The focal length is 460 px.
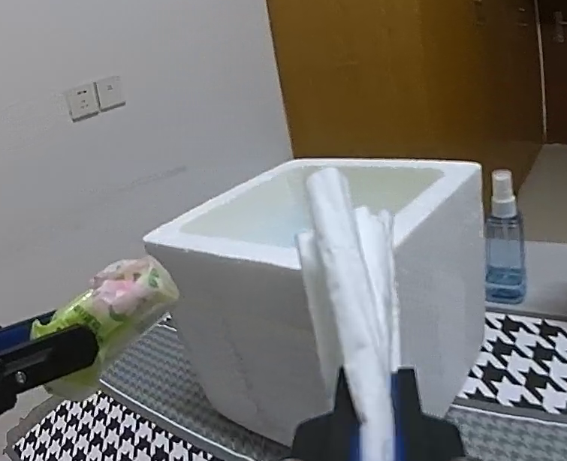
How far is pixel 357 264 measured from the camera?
0.377 ft

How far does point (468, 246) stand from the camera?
0.970ft

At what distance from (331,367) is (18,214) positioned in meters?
1.104

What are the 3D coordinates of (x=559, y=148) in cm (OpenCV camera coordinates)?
(220.8, -71.7, 323.1)

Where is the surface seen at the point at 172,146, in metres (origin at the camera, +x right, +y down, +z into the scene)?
(-0.340, -0.253, 1.346)

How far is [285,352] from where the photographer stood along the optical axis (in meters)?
0.251

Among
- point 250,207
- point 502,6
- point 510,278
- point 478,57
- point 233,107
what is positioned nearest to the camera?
point 250,207

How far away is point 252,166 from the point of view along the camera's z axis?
64.11 inches

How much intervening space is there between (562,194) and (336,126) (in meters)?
1.677

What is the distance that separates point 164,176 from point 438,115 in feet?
2.944

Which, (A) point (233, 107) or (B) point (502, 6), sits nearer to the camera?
(A) point (233, 107)

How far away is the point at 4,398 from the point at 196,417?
24.2cm

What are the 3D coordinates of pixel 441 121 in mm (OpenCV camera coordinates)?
(517, -375, 1453)

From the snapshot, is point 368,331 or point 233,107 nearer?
point 368,331

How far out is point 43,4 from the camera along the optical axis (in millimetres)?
955

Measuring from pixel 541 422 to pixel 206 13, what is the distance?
4.796ft

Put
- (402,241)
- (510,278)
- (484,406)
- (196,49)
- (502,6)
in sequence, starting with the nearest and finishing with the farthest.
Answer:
(402,241) < (484,406) < (510,278) < (196,49) < (502,6)

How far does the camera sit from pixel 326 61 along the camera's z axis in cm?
153.7

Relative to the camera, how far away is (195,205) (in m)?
1.440

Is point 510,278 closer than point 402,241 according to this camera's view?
No

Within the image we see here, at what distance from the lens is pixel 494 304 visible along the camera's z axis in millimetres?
411

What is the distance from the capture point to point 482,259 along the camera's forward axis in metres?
0.323

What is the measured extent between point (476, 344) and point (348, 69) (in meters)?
1.325
